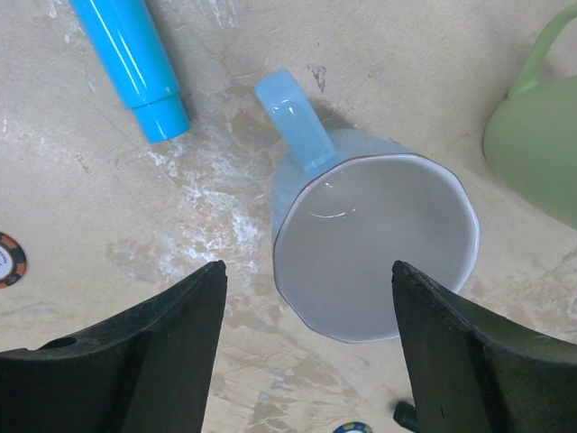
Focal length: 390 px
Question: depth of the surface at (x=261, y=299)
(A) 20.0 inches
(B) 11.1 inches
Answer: (B) 11.1 inches

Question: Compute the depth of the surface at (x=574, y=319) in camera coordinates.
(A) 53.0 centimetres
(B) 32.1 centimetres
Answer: (B) 32.1 centimetres

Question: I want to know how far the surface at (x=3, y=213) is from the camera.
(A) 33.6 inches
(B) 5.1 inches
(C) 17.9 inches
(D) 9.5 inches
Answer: (D) 9.5 inches

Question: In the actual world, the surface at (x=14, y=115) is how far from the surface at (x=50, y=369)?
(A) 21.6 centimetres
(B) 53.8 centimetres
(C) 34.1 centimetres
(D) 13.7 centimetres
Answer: (A) 21.6 centimetres

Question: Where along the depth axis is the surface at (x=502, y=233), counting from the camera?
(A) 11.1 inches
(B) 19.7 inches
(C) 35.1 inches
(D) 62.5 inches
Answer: (A) 11.1 inches

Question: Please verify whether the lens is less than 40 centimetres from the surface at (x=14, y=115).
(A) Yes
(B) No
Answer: (A) Yes

